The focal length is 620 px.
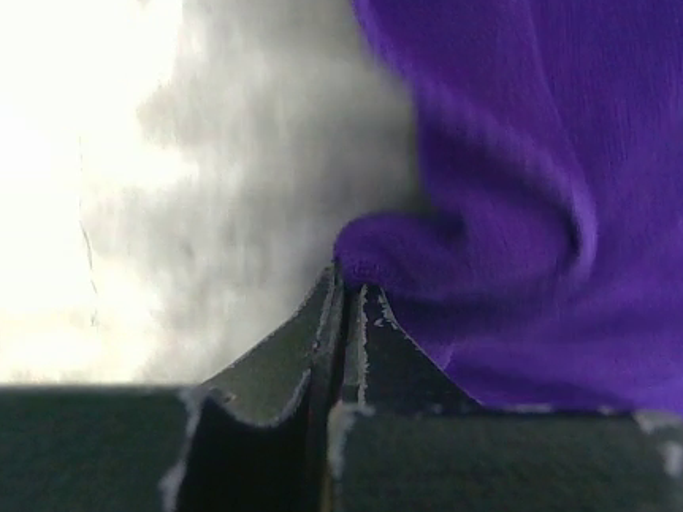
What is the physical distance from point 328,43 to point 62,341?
0.093m

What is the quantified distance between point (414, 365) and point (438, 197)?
0.061m

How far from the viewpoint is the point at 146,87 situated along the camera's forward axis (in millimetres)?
123

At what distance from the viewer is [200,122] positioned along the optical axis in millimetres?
129

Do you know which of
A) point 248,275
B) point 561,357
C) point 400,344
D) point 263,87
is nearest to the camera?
point 400,344

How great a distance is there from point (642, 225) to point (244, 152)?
101 mm

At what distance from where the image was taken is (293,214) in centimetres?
14.5

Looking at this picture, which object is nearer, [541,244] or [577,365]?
[541,244]

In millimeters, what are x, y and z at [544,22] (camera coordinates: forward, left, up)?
(126, -43, 49)

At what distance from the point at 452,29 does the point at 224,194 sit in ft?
0.198

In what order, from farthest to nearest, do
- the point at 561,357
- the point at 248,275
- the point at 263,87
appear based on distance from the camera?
the point at 561,357 → the point at 248,275 → the point at 263,87

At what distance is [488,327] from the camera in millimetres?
162

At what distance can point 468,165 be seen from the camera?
0.138 meters

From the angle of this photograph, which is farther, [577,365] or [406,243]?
[577,365]

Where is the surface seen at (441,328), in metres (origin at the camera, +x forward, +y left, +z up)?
(0.157, -0.025, -0.018)

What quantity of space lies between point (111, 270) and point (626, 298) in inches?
5.23

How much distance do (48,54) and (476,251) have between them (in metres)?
0.096

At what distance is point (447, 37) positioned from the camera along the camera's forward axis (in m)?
0.123

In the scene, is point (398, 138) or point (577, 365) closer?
point (398, 138)

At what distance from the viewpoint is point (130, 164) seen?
0.130 metres

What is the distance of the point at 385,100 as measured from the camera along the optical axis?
0.135 meters

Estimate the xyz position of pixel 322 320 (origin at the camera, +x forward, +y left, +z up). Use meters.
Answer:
(0.109, 0.003, -0.011)

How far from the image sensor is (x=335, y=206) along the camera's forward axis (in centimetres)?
14.6
